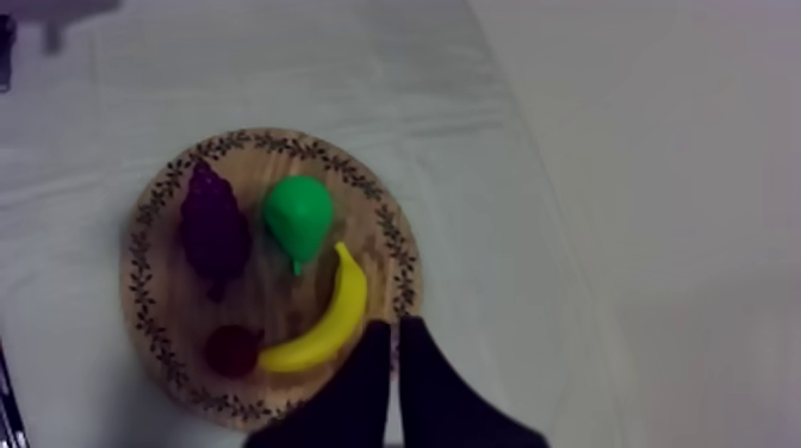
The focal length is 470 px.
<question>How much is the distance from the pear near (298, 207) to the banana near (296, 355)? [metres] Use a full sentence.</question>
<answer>The vector from the pear near (298, 207) to the banana near (296, 355) has a length of 0.132 metres.</answer>
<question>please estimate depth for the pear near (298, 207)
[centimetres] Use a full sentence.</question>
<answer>From the viewpoint of this photo, the pear near (298, 207) is 40.6 centimetres away.</answer>
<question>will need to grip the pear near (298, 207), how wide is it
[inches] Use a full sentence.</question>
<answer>The pear near (298, 207) measures 2.4 inches across.</answer>
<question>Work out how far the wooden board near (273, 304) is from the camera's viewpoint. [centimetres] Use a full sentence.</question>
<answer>The z-distance from the camera to the wooden board near (273, 304) is 42.6 centimetres.</answer>
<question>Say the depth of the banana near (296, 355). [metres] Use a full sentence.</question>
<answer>The distance from the camera to the banana near (296, 355) is 0.389 metres.</answer>
